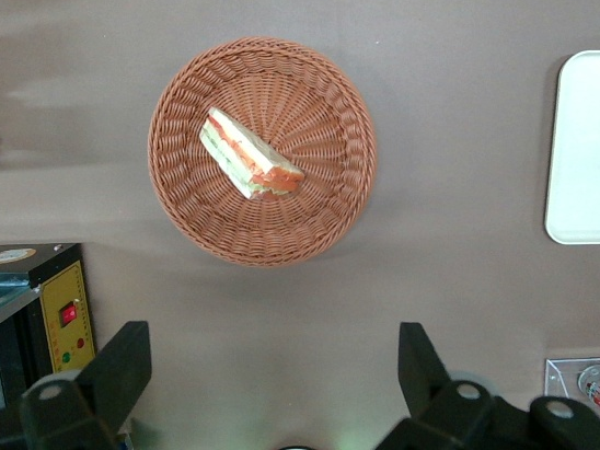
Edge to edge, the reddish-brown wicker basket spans 292mm.
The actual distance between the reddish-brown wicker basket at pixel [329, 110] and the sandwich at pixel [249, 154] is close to 142mm.
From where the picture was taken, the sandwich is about 489mm away.
